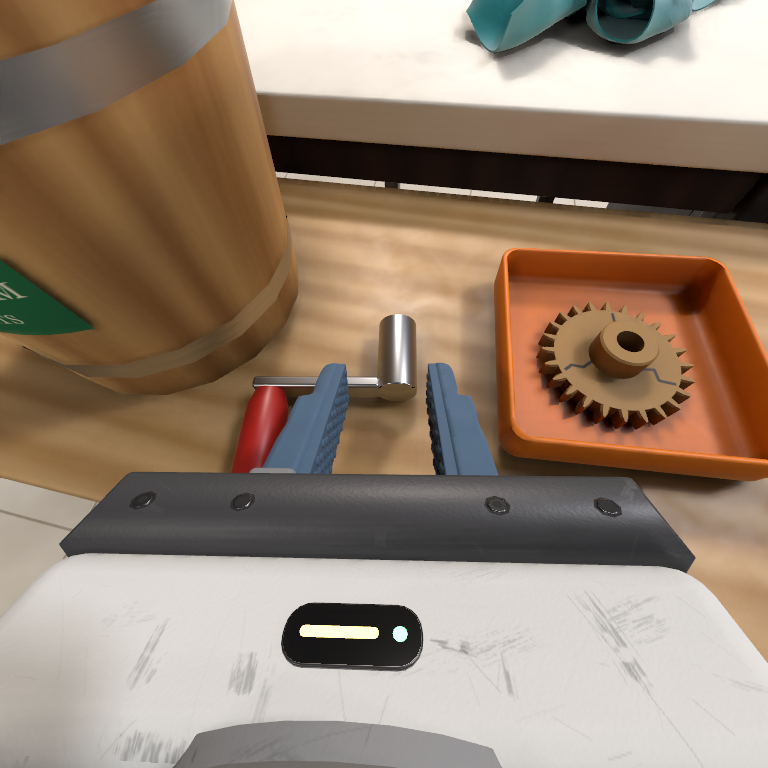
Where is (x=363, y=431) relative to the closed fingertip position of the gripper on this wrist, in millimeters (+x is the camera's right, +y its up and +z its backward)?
(-13, -27, -29)

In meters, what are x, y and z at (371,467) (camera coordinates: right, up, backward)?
(-0.006, -0.043, -0.183)

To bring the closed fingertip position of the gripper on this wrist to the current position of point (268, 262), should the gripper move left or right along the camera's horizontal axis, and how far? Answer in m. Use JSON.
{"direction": "left", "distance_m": 0.064}

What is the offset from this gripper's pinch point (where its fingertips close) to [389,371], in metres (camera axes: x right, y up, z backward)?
(0.001, 0.006, -0.021)

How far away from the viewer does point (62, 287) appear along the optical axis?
129mm

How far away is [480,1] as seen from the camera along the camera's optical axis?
0.273 m

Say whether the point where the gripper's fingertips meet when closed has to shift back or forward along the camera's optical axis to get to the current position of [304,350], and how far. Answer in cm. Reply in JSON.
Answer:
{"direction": "forward", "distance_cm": 5.6}

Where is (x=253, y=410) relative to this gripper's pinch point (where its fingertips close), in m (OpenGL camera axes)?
(-0.067, -0.014, -0.014)

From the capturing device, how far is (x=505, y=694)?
1.66 inches

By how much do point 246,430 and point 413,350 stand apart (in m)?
0.096

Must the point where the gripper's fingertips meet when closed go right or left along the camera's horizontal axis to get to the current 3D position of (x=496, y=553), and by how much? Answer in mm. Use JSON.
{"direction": "right", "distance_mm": 17}

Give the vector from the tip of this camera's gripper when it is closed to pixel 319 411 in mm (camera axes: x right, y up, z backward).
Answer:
(-24, -10, 41)

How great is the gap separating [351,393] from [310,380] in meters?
0.023

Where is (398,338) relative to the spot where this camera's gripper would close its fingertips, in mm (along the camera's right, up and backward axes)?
(6, 24, -30)

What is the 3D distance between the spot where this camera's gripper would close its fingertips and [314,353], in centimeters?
7.3

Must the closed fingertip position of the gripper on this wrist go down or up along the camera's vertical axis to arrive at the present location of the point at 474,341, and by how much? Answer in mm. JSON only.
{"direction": "up", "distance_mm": 25}

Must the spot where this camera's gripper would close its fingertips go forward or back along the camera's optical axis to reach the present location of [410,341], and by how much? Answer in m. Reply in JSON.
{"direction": "forward", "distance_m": 0.032}

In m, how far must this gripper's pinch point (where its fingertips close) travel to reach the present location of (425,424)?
0.043

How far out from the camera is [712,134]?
0.727 feet
